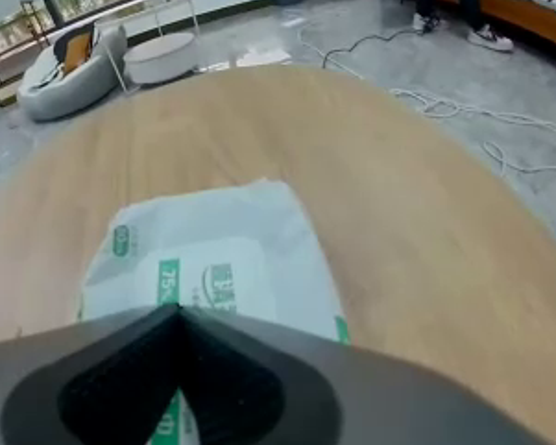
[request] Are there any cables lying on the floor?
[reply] Yes, there are cables on the floor.
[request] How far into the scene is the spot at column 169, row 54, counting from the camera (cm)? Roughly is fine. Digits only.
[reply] 124
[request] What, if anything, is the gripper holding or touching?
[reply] Can't tell; its tips are over a white-and-green packet.
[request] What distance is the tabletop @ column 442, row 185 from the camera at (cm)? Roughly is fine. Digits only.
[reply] 22
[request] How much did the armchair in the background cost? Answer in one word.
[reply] Unknown
